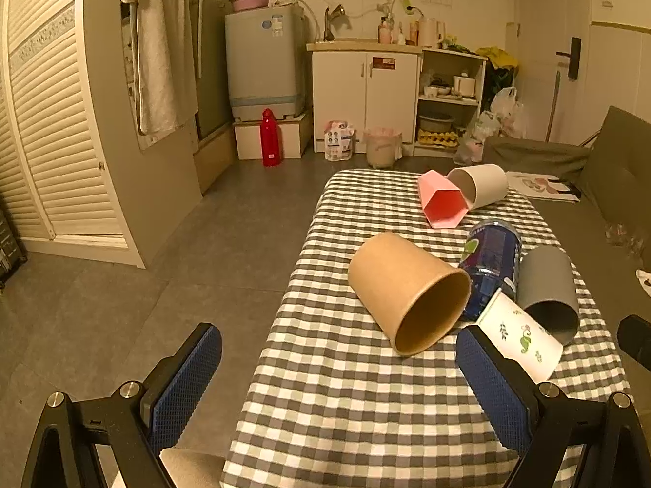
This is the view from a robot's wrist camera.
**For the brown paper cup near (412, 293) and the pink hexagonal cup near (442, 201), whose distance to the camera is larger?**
the pink hexagonal cup

